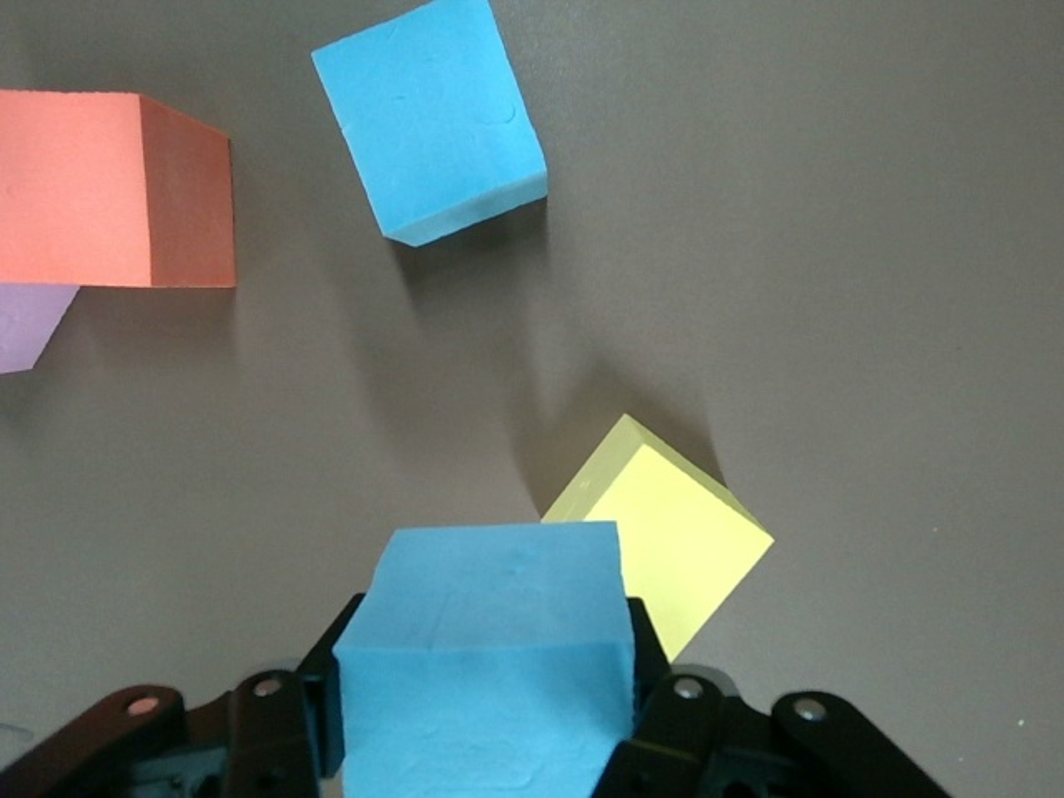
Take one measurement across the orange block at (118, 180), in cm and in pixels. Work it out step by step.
Actual size ≈ 6.1 cm
Edges: (118, 93), (118, 286)
Size in the image = 286 - 93 = 193 px
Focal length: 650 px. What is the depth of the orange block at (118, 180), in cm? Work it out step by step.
Depth = focal length * actual size / size in the image = 650 * 6.1 / 193 = 20.5 cm
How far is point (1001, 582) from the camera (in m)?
0.30
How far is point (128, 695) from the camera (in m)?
0.11
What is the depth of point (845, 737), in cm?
9.8
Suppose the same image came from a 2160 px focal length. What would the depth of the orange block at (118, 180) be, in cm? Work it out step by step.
Depth = focal length * actual size / size in the image = 2160 * 6.1 / 193 = 68.3 cm
